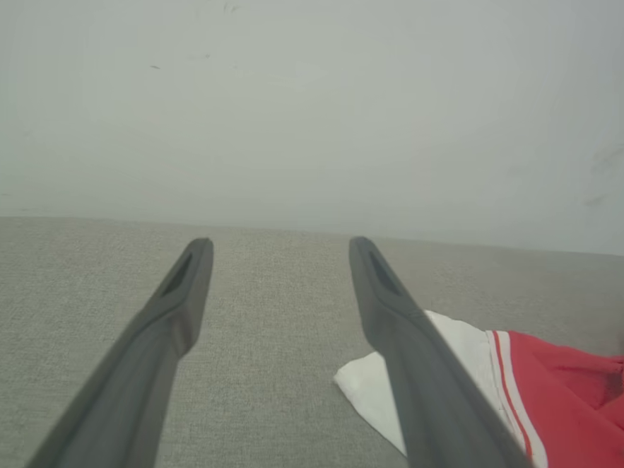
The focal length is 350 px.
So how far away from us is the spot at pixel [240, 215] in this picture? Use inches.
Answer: 25.0 inches
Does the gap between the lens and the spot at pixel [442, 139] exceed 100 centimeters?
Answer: no
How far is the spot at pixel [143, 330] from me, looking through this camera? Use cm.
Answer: 6.9 centimeters
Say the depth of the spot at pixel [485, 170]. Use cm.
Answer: 65.4 centimeters
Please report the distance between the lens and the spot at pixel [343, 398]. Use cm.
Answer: 24.2 centimeters
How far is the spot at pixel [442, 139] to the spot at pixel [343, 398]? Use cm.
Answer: 50.5 centimeters
